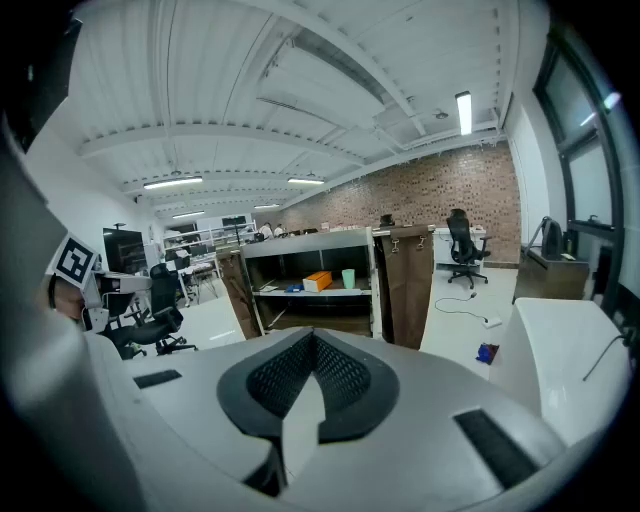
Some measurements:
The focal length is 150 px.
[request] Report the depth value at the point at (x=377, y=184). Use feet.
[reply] 12.1ft
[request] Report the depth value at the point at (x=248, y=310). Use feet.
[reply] 3.2ft
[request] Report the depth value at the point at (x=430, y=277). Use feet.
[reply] 2.1ft
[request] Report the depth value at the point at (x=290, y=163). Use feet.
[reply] 11.3ft
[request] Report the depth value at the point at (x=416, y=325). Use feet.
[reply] 2.3ft
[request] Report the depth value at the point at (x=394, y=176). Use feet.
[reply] 10.8ft
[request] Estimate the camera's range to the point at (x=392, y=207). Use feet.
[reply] 11.7ft
